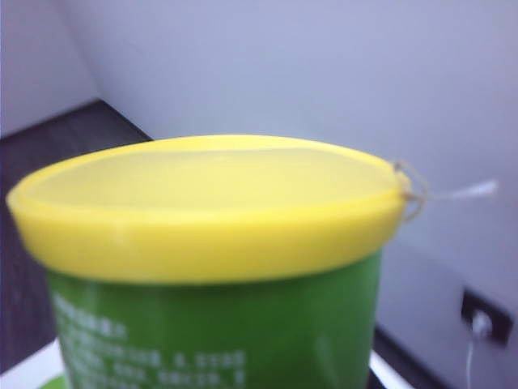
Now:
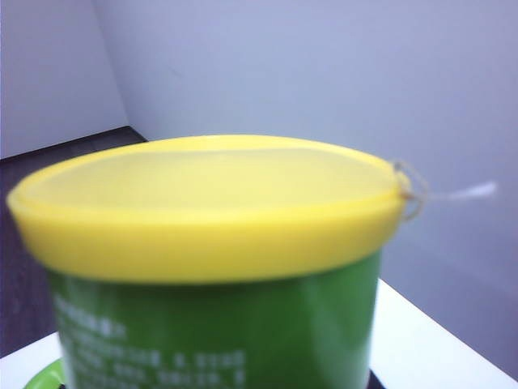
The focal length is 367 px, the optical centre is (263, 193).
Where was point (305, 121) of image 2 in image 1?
[248, 104]
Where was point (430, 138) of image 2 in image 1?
[350, 123]
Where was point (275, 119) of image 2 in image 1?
[222, 102]
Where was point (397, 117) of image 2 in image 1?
[323, 104]
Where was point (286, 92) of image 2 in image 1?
[228, 78]
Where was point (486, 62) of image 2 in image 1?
[385, 60]
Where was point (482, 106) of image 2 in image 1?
[386, 98]
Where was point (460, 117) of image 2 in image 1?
[371, 107]
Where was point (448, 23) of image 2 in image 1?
[352, 23]
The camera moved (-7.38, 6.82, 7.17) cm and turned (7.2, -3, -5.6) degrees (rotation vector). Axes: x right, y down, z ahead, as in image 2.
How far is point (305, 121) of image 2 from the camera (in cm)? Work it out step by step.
In image 1: (248, 104)
Lens distortion: small
With the camera's turn undone = (248, 104) rotated by (-7.2, 3, 5.6) degrees = (274, 152)
Parallax in x = 274 - 305 = -31 px
Pixels from centre = 274 - 263 = 11 px
Depth = (focal length * move right - pixels from centre * move ahead) / parallax = (367 * (-7.38) - 11 * 7.17) / (-31) = (-2708.46 - 78.87) / (-31) = -2787.33 / (-31) = 89.9 cm
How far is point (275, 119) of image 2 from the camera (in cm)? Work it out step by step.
In image 1: (222, 102)
Lens distortion: small
With the camera's turn undone = (222, 102) rotated by (-7.2, 3, 5.6) degrees = (249, 147)
Parallax in y = 147 - 119 = 28 px
Pixels from centre = 147 - 193 = -46 px
Depth = (focal length * move down - pixels from centre * move ahead) / parallax = (367 * 6.82 - (-46) * 7.17) / 28 = (2502.94 - (-329.82)) / 28 = 2832.76 / 28 = 101.2 cm
